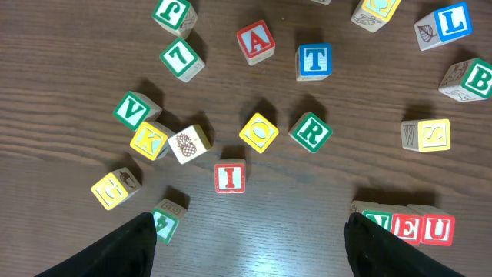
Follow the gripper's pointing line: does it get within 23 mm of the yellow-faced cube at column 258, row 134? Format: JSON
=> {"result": false}
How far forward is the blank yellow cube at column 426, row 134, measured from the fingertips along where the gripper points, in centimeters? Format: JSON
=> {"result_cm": 14.6}
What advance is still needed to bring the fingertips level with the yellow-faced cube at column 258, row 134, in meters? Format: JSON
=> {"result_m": 0.152}
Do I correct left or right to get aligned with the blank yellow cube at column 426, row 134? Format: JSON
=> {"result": "right"}
